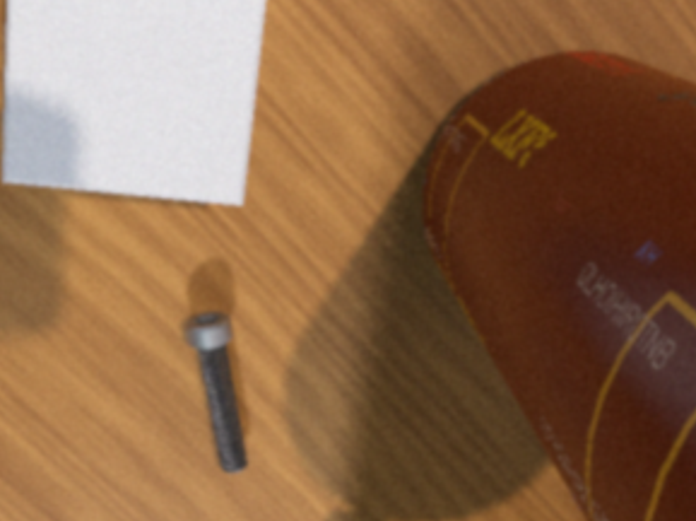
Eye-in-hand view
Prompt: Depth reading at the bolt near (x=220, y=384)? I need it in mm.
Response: Maybe 207 millimeters.

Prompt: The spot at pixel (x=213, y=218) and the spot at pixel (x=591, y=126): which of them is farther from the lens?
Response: The spot at pixel (x=213, y=218), I'd say.

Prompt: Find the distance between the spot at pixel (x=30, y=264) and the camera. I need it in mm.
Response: 203 millimeters or so.

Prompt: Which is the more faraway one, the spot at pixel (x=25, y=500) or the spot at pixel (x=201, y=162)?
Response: My answer is the spot at pixel (x=25, y=500).

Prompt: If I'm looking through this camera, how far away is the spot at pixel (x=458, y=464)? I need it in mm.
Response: 227 millimeters or so.

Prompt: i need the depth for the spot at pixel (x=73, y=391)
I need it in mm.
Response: 212 millimeters or so.

